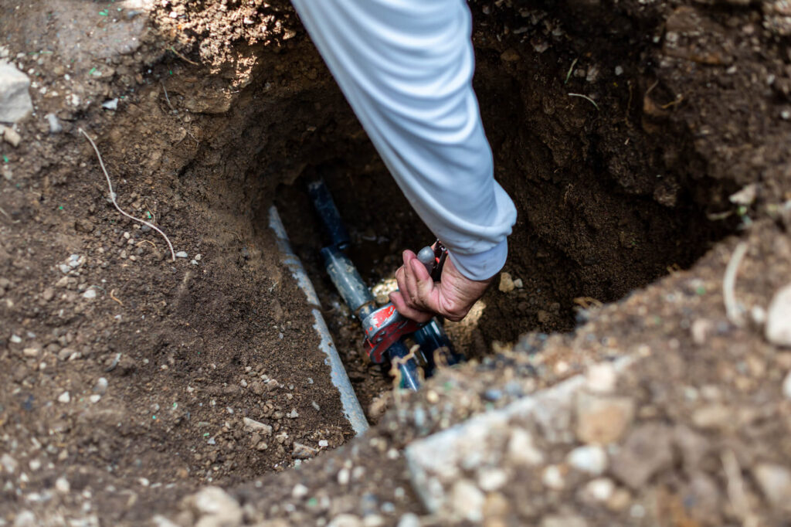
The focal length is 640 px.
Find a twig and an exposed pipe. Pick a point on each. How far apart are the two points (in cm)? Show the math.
Twig: at (117, 202), depth ~ 69.8 cm
Exposed pipe: at (320, 328), depth ~ 86.7 cm
Difference across the image ~ 25.4 cm
Depth difference = 86.7 - 69.8 = 16.9 cm
Distance = sqrt(difference across the image**2 + depth difference**2) = sqrt(25.4**2 + 16.9**2) = 30.5 cm
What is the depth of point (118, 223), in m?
0.697
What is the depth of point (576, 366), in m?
0.501
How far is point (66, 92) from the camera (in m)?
0.655
